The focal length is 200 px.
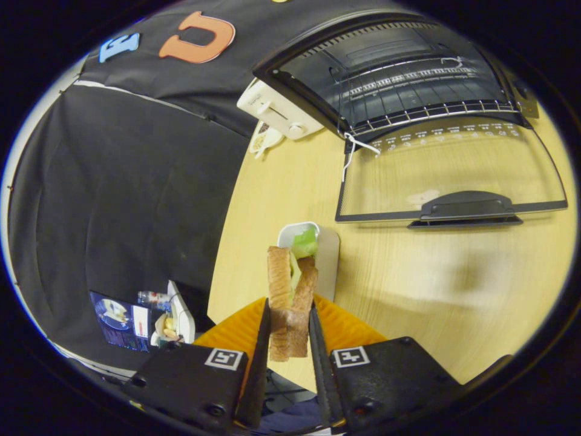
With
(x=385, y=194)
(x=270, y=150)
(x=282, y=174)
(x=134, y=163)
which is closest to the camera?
(x=385, y=194)

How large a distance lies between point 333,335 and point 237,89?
0.863 metres

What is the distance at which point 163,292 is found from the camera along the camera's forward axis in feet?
2.549

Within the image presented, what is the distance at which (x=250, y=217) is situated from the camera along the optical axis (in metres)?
0.457

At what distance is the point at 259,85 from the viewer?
241 millimetres

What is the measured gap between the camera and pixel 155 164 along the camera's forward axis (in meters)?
0.705

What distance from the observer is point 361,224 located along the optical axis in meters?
0.241

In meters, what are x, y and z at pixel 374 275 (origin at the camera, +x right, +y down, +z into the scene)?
(0.097, 0.075, 0.205)

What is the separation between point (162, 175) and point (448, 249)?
38.05 inches

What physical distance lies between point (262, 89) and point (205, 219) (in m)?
0.768

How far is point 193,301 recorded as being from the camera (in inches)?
34.43

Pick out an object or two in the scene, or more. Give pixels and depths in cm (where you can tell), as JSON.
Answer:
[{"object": "sandwich", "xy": [291, 290]}, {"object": "orange plate", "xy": [345, 327], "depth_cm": 9.1}, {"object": "wire rack", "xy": [412, 109]}, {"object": "white container", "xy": [321, 251]}, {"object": "door handle", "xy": [466, 209]}, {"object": "worktop", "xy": [442, 284], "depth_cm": 14.3}]

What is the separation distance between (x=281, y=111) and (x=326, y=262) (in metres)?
0.292

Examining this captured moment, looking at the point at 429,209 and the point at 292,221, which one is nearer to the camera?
the point at 429,209

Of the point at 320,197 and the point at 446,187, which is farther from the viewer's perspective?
the point at 320,197

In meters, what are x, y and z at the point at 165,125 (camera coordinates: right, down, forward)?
(-0.577, -0.503, 0.688)

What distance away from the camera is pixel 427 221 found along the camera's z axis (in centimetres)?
16.3

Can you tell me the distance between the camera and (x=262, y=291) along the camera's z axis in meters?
0.338
